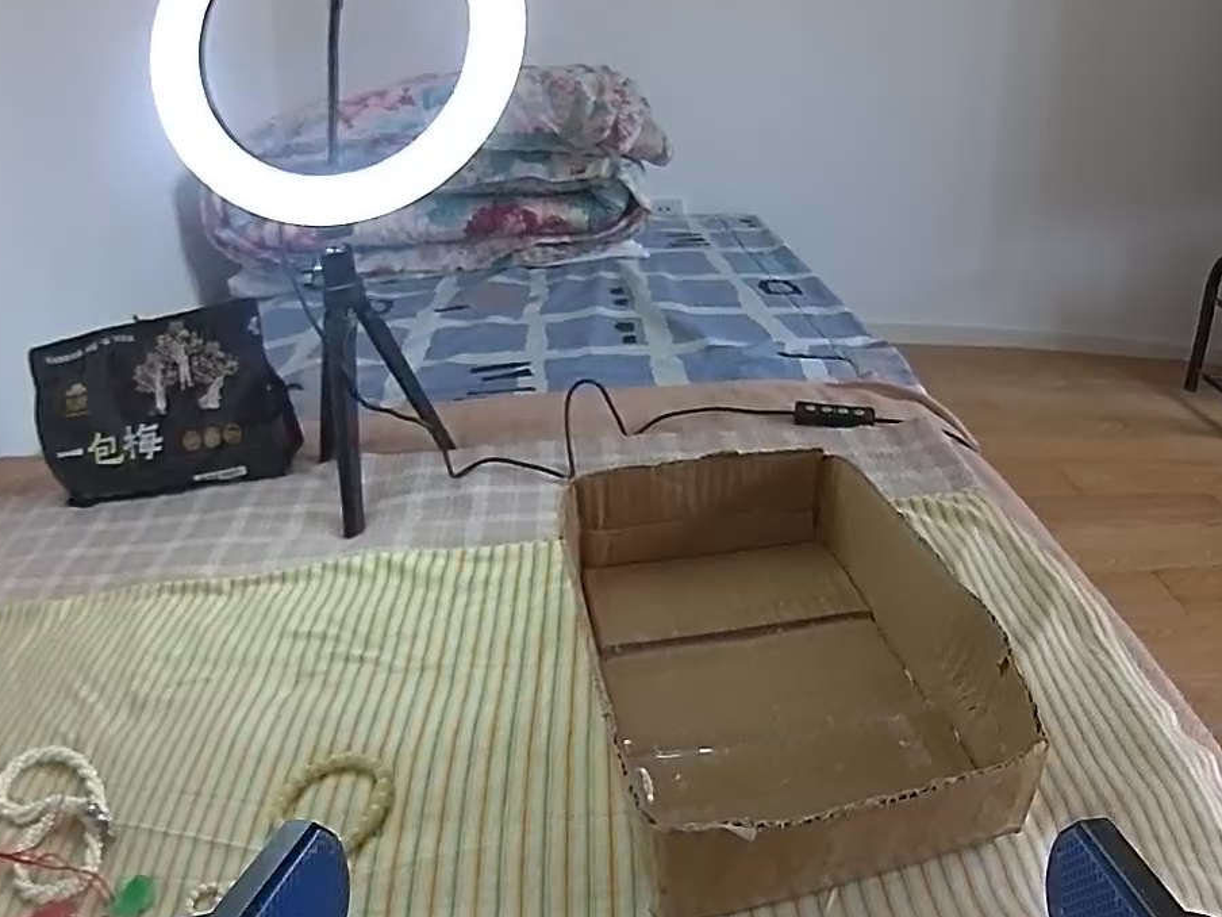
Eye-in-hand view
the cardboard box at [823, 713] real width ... 19 centimetres
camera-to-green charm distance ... 29 centimetres
